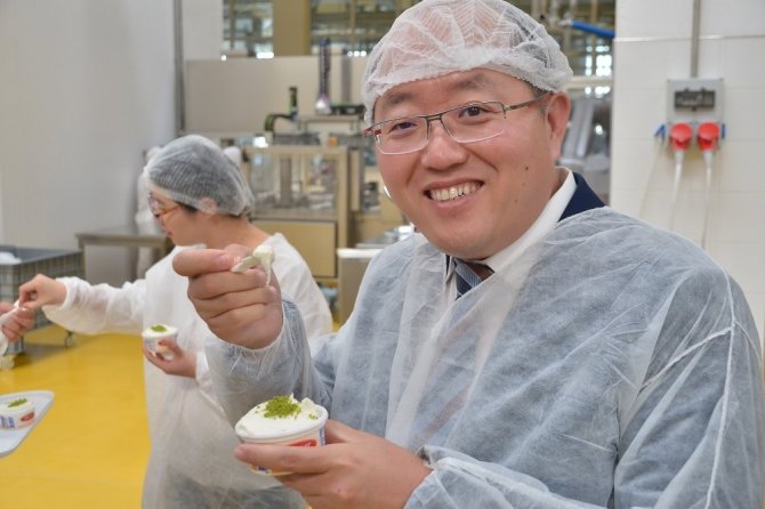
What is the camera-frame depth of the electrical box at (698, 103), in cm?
264.3
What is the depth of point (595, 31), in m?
3.934
